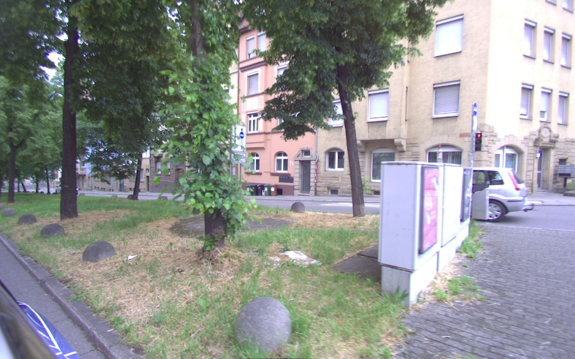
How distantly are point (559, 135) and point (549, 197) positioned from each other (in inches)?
532

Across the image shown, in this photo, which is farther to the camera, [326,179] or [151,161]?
[151,161]

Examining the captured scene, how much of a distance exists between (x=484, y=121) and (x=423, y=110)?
2960mm

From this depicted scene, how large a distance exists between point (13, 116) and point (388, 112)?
21919 mm

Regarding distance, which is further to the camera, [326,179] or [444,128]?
[326,179]

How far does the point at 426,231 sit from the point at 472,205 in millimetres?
2979

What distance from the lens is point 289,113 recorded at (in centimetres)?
702

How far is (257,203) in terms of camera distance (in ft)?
13.8

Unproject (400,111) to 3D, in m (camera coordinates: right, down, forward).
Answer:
(6.52, -3.62, 16.51)

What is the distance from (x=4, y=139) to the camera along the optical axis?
17.4 metres

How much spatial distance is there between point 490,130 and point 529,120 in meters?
3.15

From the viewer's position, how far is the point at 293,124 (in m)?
7.55

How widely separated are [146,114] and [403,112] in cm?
1308

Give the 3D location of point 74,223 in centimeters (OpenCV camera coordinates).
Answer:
(-628, 131, 899)

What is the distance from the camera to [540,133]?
53.1 ft

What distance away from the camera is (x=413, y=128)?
16.8 m

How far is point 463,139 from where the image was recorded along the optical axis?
49.8ft

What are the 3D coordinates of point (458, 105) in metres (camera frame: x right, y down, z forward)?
(9.11, -3.71, 15.52)

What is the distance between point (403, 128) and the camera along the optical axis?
16718mm

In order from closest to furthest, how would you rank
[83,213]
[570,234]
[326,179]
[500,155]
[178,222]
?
1. [570,234]
2. [178,222]
3. [83,213]
4. [500,155]
5. [326,179]

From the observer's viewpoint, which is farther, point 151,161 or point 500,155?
point 151,161

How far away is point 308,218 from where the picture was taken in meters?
8.47

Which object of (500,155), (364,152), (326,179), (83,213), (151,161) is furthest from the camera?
(151,161)
